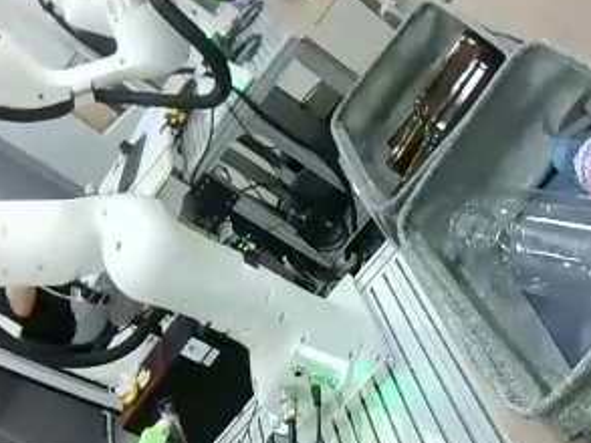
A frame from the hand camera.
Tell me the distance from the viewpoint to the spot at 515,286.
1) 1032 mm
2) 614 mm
2
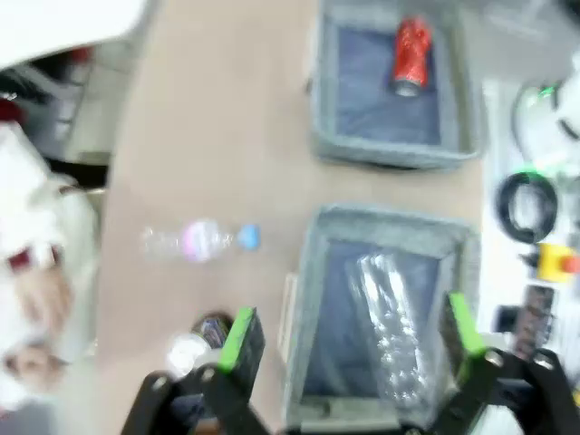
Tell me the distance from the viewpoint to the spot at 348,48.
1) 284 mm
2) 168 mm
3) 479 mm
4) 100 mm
3
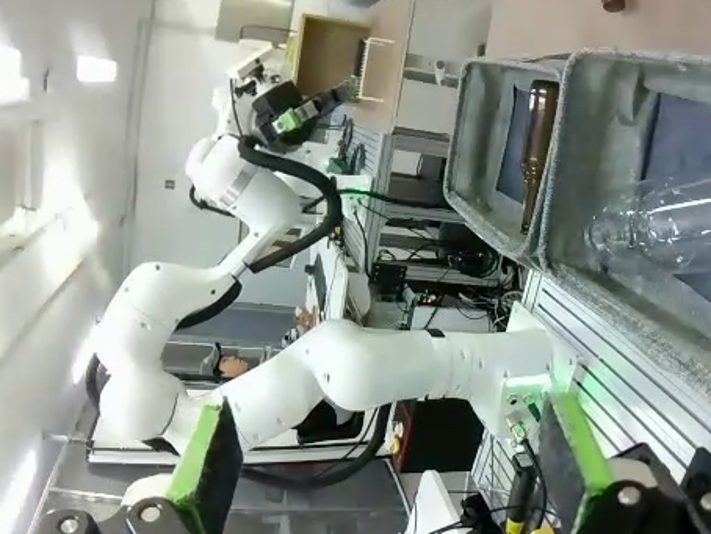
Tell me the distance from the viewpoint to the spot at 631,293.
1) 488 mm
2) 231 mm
1
